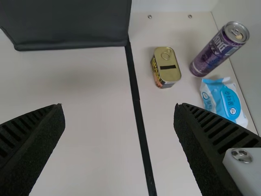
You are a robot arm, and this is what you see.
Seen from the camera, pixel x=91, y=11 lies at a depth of 0.342 m.
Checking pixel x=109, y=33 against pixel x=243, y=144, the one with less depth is pixel x=243, y=144.
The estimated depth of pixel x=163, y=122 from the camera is 0.398 m.
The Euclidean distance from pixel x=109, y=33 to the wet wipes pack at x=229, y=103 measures 0.340 m.
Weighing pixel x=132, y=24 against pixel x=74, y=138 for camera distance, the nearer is pixel x=74, y=138.
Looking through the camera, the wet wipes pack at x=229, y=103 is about 0.375 m away.
